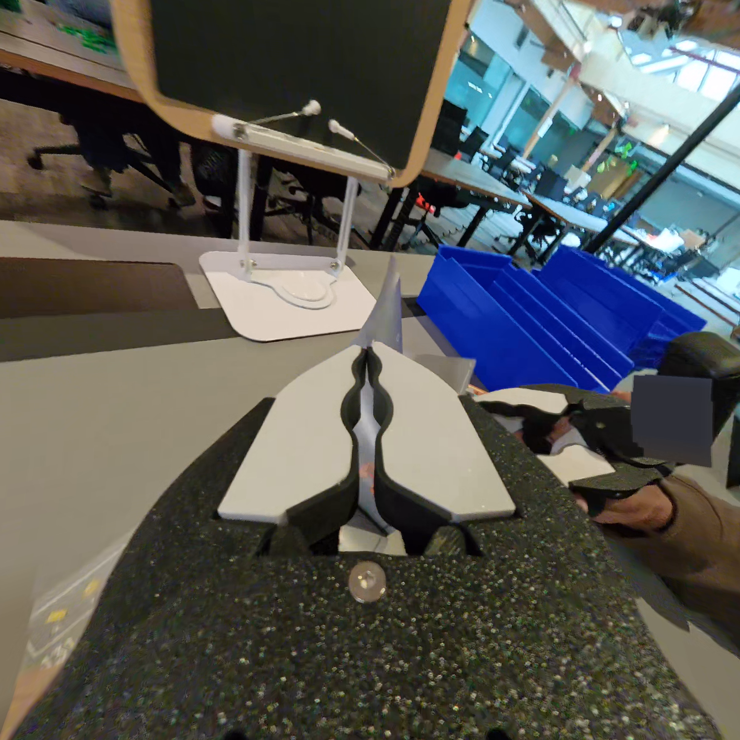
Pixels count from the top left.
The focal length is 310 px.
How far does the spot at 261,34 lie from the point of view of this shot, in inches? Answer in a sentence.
The camera is separated from the spot at 261,34 by 10.3 inches.
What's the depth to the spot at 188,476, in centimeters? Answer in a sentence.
The z-distance from the camera to the spot at 188,476 is 7.2 centimeters.
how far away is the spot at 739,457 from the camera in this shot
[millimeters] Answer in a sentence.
From the lens, the spot at 739,457 is about 835 millimeters away.
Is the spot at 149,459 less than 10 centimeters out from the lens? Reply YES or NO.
NO
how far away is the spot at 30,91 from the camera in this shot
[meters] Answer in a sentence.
From the viewpoint of this photo, the spot at 30,91 is 0.957 meters away.
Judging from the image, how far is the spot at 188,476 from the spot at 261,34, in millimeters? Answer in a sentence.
The actual distance between the spot at 188,476 and the spot at 261,34 is close to 364 millimeters.
